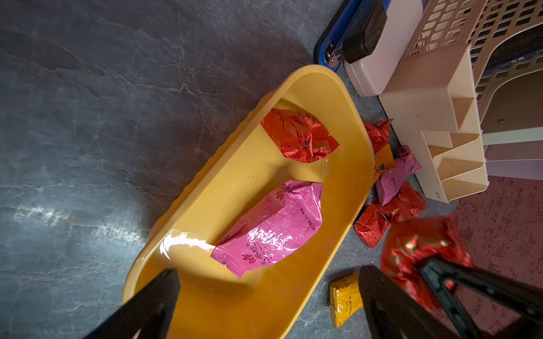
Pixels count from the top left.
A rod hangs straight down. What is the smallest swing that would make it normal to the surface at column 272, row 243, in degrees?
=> about 23°
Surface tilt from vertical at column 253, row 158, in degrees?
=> about 89°
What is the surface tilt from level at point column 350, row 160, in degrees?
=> about 86°
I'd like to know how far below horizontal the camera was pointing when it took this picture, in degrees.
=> about 57°
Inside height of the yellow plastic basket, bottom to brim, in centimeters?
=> about 6.4 centimetres
